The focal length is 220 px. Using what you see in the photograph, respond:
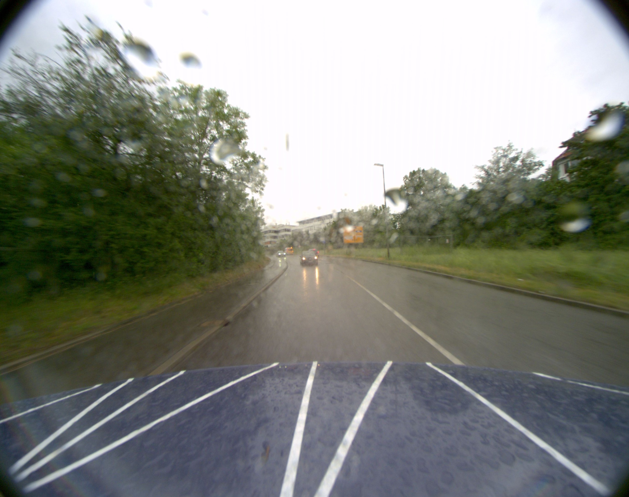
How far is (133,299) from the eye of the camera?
7.14m

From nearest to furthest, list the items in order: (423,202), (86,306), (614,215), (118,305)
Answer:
1. (86,306)
2. (118,305)
3. (614,215)
4. (423,202)

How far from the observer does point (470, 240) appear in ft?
84.9

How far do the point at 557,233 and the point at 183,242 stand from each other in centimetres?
2600

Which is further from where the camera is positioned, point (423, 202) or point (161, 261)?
point (423, 202)

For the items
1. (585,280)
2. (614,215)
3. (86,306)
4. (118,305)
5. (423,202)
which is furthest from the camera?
(423,202)

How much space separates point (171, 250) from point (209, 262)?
295 cm

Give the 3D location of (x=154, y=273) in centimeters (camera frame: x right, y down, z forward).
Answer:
(-628, 88, 860)

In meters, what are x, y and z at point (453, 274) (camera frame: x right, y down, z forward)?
(5.98, 1.00, 9.57)

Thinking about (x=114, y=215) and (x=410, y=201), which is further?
(x=410, y=201)

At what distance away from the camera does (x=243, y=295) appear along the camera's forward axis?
8221 mm

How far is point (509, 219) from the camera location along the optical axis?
69.6 ft

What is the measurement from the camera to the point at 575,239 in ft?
53.8

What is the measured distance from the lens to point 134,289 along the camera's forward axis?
756cm

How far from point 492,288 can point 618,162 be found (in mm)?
18953

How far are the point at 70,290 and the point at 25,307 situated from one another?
1151 millimetres

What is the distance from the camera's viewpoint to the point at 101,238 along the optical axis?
770cm

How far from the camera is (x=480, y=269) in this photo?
9482 mm

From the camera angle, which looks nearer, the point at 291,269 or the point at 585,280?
the point at 585,280

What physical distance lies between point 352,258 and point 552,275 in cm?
1976

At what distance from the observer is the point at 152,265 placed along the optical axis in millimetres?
8065

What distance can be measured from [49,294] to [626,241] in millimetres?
26246

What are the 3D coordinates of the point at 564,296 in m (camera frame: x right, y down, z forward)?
(6.10, 1.11, 5.42)
